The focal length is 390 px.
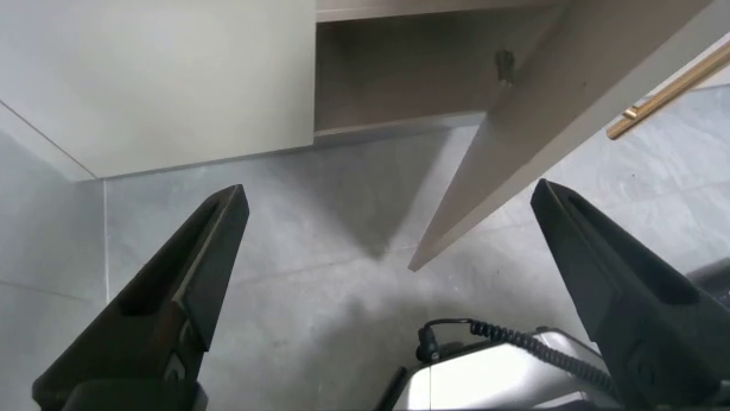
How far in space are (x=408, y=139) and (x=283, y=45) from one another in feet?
1.439

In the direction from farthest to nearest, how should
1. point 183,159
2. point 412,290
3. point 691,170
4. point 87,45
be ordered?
point 691,170
point 412,290
point 183,159
point 87,45

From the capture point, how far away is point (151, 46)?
0.428 metres

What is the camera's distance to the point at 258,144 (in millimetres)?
671

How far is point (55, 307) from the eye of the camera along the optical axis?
552mm

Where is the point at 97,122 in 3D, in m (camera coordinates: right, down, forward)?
(-0.362, -0.112, 0.520)

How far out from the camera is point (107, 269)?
2.280 feet

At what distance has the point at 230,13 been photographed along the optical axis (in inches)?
16.32

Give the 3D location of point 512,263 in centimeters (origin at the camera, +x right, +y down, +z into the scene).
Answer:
(31.2, 12.2, 82.3)

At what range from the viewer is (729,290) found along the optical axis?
794 millimetres

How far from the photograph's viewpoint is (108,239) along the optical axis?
0.706 m

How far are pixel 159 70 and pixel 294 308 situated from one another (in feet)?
1.531

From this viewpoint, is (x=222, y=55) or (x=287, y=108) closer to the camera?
(x=222, y=55)

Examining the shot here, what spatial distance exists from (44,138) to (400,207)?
0.600 m

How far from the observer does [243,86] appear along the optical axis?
52.5cm

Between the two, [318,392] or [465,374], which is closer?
[465,374]

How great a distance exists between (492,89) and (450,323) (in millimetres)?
448
